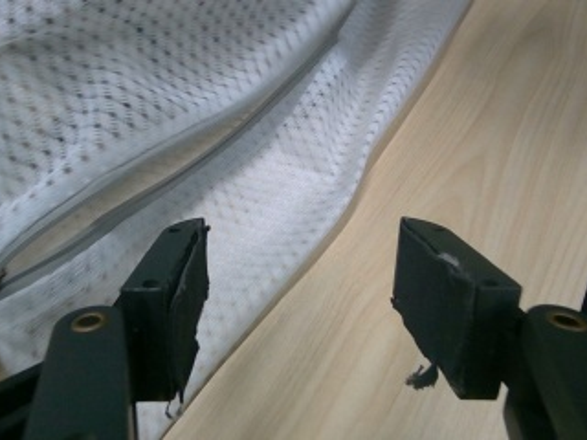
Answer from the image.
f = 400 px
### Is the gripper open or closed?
Open

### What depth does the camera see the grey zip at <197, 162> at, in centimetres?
18.0

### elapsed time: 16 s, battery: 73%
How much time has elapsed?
16 s

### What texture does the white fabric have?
Mesh with small holes

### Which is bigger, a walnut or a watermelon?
A watermelon

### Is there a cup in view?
No

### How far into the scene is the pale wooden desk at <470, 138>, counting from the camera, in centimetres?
21.1

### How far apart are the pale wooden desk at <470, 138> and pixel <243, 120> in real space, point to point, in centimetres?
11.8

